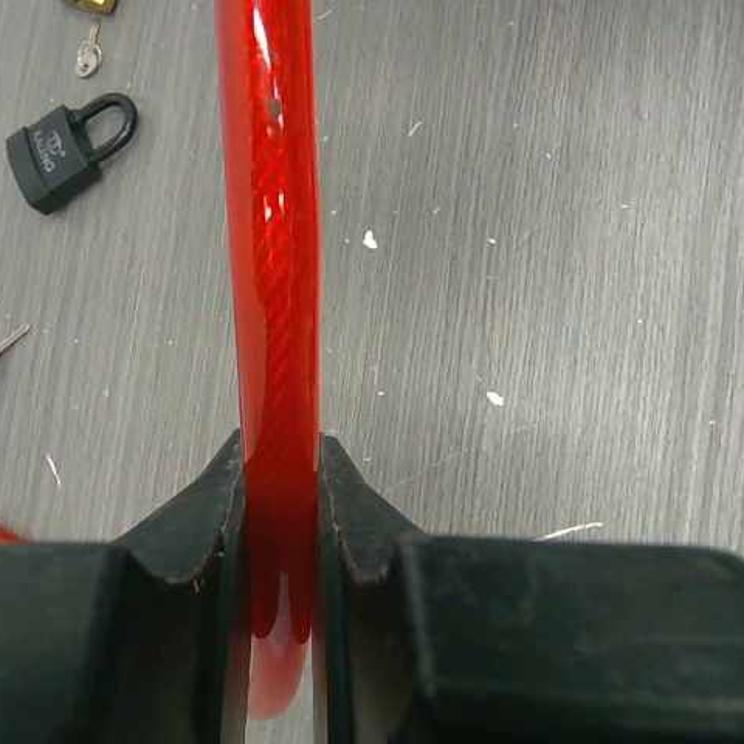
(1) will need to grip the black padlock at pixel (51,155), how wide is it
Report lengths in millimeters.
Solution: 51
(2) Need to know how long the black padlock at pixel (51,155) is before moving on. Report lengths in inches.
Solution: 3.5
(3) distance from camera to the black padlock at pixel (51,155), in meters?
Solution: 0.383
